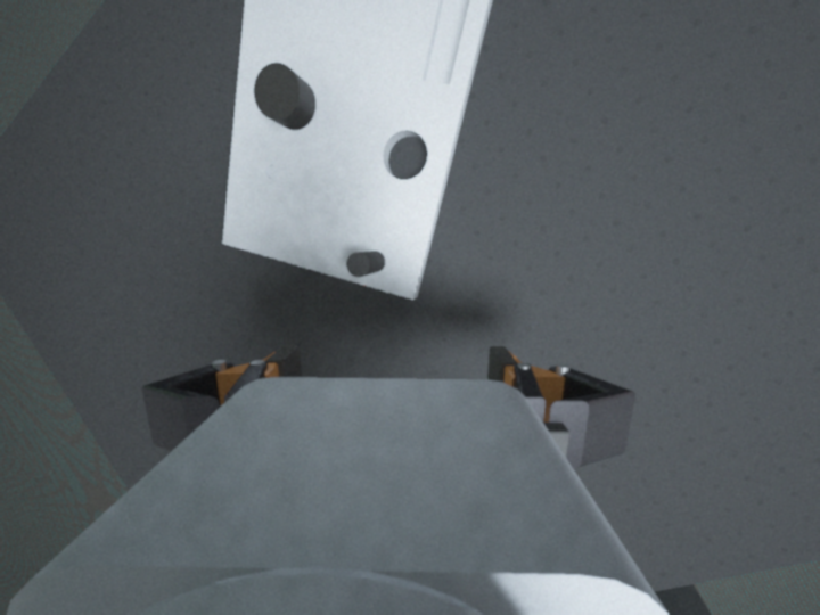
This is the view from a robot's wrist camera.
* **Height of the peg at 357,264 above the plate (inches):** 1.3
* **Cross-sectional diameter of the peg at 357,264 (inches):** 0.6
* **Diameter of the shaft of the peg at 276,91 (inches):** 1.2
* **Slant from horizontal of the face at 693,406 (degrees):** 0
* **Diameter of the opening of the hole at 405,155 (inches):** 1.2
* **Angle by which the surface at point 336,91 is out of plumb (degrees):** 90
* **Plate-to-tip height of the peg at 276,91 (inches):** 0.8
